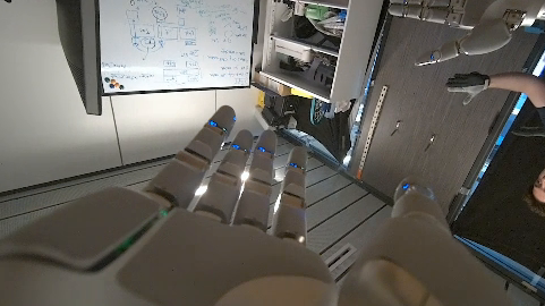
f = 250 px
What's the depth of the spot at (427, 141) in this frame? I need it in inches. 76.1 inches
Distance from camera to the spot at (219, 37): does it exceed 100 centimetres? yes
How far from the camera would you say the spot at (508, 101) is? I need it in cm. 150.1 centimetres
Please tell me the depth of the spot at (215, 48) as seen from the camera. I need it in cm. 210.9 centimetres
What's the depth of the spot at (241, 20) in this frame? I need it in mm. 2144 millimetres
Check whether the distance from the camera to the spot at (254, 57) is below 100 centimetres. no
